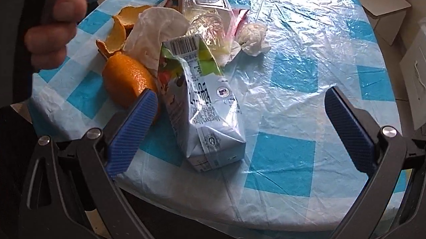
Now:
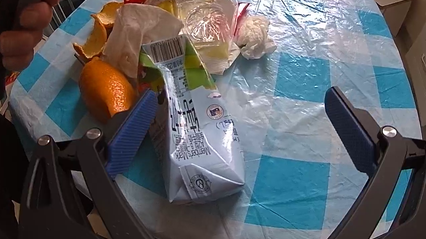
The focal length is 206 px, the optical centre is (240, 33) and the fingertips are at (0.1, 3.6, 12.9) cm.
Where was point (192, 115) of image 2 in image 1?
[205, 94]
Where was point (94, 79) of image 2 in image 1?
[119, 69]
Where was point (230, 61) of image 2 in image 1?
[233, 55]
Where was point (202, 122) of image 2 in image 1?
[213, 99]
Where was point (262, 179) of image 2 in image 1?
[259, 151]
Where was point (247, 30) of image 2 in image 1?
[248, 31]
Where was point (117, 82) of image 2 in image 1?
[140, 71]
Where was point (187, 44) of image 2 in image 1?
[200, 41]
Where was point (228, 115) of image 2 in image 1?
[233, 95]
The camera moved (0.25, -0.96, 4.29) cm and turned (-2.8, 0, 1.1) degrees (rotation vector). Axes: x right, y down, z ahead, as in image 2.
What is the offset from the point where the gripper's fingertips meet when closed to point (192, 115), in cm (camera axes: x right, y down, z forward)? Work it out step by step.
In image 1: (205, 94)
Lens distortion: too large to triangulate
Depth by eye ≈ 11.8 cm
Right of the camera ≈ -3.0 cm
Down from the camera ≈ 5.1 cm
From the fingertips = (right, down, depth) − fingertips = (-3.0, 5.1, 11.8) − (0.1, 3.6, 12.9) = (-3.1, 1.5, -1.1) cm
Between the fingers? maybe
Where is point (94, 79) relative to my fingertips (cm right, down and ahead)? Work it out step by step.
In image 1: (119, 69)
Lens distortion: too large to triangulate
Depth by eye ≈ 13.9 cm
Right of the camera ≈ -12.5 cm
Down from the camera ≈ 3.9 cm
From the fingertips = (right, down, depth) − fingertips = (-12.5, 3.9, 13.9) − (0.1, 3.6, 12.9) = (-12.6, 0.3, 1.0) cm
Between the fingers? no
